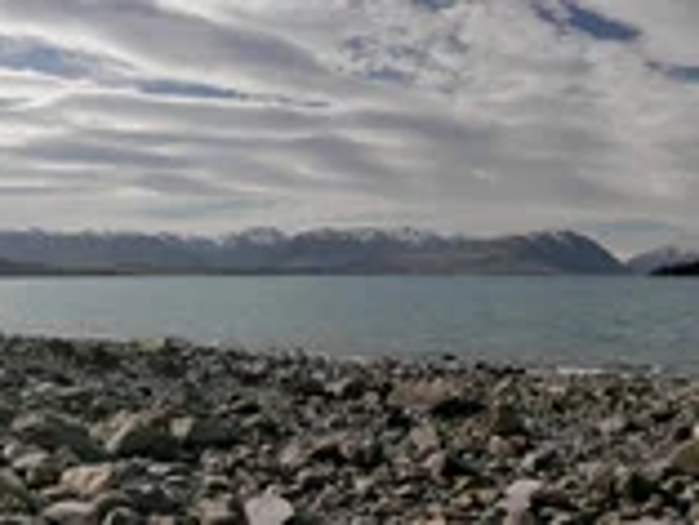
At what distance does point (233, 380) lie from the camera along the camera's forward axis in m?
35.1

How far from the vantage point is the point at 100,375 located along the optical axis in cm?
3299

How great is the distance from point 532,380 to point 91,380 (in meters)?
16.0

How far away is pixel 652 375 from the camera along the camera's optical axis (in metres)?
47.2

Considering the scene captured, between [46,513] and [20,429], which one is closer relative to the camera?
[46,513]

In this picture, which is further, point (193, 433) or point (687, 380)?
point (687, 380)

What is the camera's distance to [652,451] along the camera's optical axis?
23546mm

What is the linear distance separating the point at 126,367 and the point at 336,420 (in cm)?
1048

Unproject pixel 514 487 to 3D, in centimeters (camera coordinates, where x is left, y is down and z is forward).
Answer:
(-208, 281, 1734)

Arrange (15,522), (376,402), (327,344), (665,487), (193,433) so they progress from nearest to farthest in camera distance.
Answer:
(15,522)
(665,487)
(193,433)
(376,402)
(327,344)

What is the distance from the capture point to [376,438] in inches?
923

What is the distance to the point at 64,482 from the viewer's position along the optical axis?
16636 millimetres

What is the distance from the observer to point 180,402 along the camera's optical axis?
90.0 feet

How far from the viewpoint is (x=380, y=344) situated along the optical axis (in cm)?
7096

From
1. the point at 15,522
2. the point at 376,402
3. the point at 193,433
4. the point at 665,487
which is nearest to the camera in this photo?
the point at 15,522

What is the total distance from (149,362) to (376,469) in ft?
64.5

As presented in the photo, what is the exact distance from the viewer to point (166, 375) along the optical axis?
33859 millimetres

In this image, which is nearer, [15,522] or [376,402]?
[15,522]

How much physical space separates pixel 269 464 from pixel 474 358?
40.1 metres

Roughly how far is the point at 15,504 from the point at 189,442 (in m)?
5.41

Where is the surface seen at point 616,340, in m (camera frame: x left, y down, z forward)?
(-14.23, 4.16, 72.94)

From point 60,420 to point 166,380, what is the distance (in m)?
12.0

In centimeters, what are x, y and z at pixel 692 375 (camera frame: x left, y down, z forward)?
(-1223, 408, 4853)
